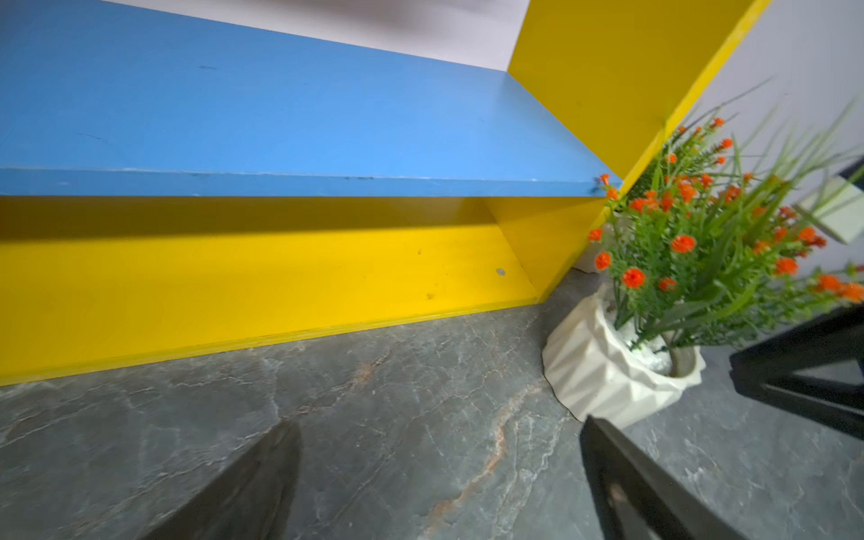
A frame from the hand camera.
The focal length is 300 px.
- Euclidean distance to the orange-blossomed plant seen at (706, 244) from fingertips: 19.7 centimetres
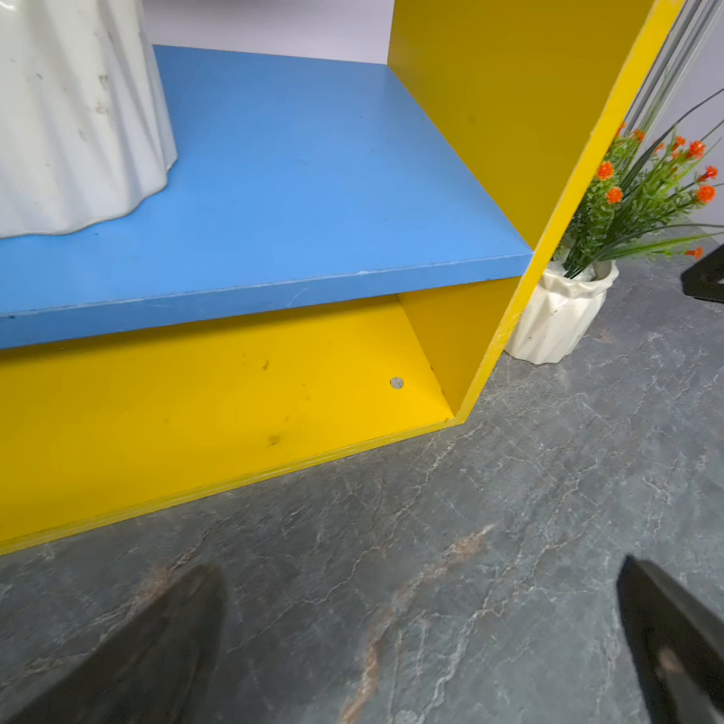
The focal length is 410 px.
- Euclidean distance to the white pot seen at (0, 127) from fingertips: 15.8 centimetres
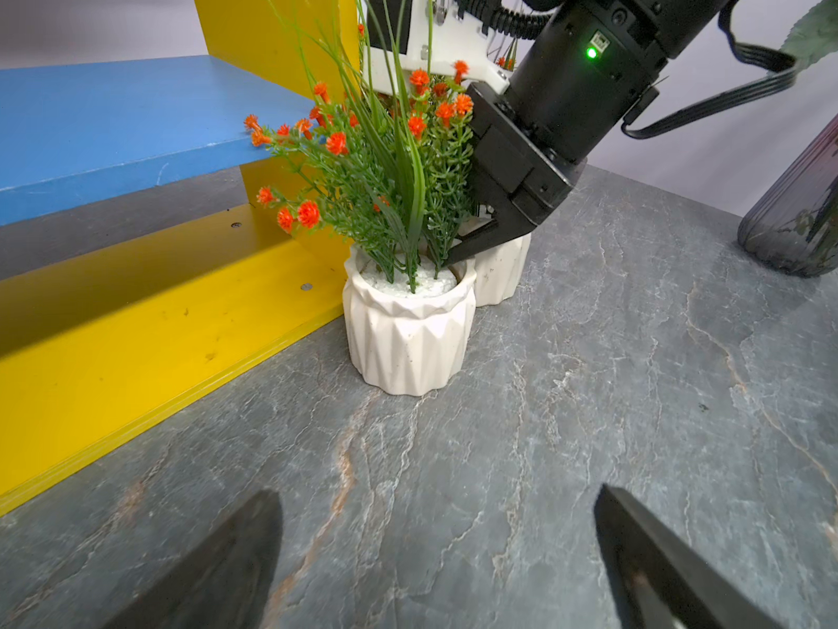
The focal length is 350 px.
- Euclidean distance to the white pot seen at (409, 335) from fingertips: 12.0 centimetres
